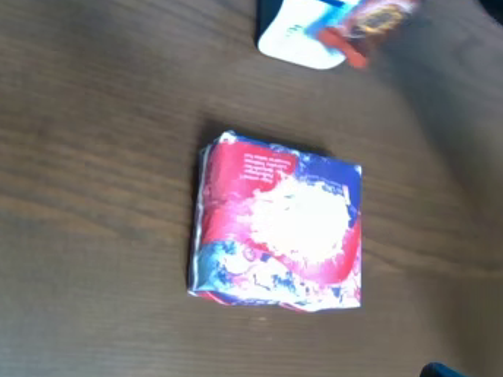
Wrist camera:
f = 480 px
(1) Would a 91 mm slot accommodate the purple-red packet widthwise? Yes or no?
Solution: No.
